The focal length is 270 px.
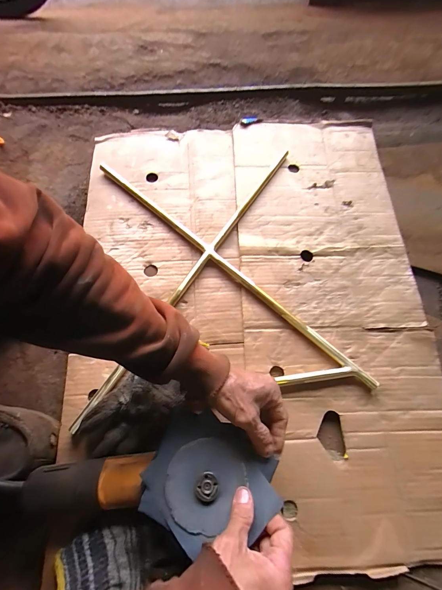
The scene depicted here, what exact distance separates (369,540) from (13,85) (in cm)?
122.3

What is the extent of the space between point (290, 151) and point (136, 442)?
0.641m

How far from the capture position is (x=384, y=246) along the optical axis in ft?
1.767

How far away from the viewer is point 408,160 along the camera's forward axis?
606mm

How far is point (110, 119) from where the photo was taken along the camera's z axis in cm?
67.5

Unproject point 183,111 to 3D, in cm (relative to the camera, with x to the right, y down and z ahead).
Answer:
(-9.7, -47.3, 69.3)

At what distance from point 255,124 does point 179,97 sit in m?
0.224

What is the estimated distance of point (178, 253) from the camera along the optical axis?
1.732ft

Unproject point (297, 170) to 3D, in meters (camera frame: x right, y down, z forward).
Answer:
(0.169, -0.276, 0.598)

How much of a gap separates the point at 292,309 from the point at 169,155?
16.88 inches

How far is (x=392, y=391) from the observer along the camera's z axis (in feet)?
1.471

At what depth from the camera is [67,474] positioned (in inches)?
14.43

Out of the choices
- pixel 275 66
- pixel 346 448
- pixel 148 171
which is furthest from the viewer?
pixel 275 66

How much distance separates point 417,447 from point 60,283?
1.779ft

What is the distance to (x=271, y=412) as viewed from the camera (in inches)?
13.87

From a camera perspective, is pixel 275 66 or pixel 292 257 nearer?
pixel 292 257

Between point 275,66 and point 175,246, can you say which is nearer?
point 175,246

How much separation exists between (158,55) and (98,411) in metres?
0.934

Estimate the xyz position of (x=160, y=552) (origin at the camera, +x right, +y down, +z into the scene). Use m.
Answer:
(-0.077, 0.327, 0.348)

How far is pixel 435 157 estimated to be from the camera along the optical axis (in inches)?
23.90

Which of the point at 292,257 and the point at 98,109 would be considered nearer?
the point at 292,257

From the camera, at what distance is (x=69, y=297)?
10.46 inches

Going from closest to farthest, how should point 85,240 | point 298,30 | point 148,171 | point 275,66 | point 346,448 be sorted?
point 85,240
point 346,448
point 148,171
point 275,66
point 298,30
